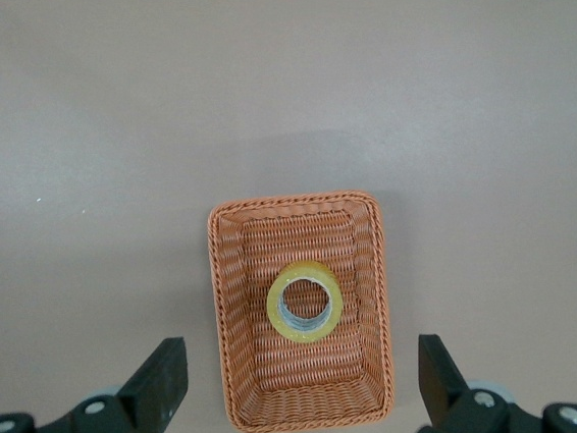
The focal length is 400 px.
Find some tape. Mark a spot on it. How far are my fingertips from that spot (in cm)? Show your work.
Where the fingertips would meet: at (302, 342), depth ≈ 16.4 cm
Tape: at (298, 329), depth ≈ 57.8 cm
Forward = object depth - fingertip depth = 57.8 - 16.4 = 41.4 cm
Right of the fingertips ≈ -3.4 cm
Down from the fingertips ≈ 13.2 cm
Distance = √(forward² + right² + down²) = √(41.4² + (-3.4)² + 13.2²) = 43.6 cm
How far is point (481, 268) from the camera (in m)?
0.620
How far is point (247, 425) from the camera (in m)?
0.567
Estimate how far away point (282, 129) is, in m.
0.607
